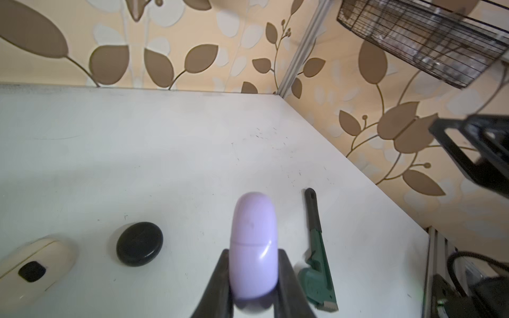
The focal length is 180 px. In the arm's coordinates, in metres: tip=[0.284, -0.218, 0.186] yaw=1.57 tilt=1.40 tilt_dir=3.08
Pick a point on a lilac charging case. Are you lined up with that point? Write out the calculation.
Lilac charging case: pixel (253, 239)
Where the gripper would land if lowered vertically: (252, 261)
Gap right in the picture: about -0.011 m
Gap up in the picture: about -0.007 m (measured parallel to the ground, though from here the point appears above the landing spot)
Picture right, in the arm's axes = (cos(yaw), sin(yaw)) = (cos(1.57), sin(1.57)) = (0.001, 1.000)
Picture up, in the arm's axes = (-sin(yaw), cos(yaw)) = (-1.000, 0.001)
Move = gap right * picture right + gap up * picture up = -0.011 * (0.001, 1.000) + (-0.007) * (-1.000, 0.001) = (0.007, -0.011) m
Goal = tip + move = (0.284, -0.218) + (0.007, -0.011) = (0.291, -0.229) m
Distance to move = sqrt(0.007^2 + (-0.011)^2) = 0.013 m
Lined up (within 0.02 m)? 0.013 < 0.02, so yes
